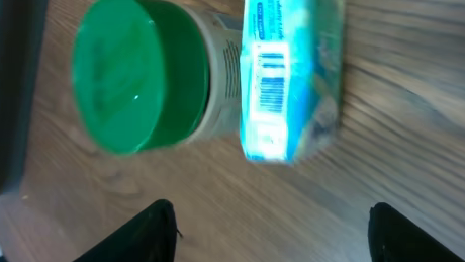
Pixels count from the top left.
How far forward is the green-lidded container at column 147, row 68, measured from the fingertips along where the gripper points in cm?
That'd be 4 cm.

Is the green-lidded container at column 147, row 68 located on the left relative to the gripper in this image? Return a boolean.
true

In the tool frame, what's the up/down move from the current aim to the green-lidded container at column 147, row 68 in cm?
Nudge it 3 cm up.

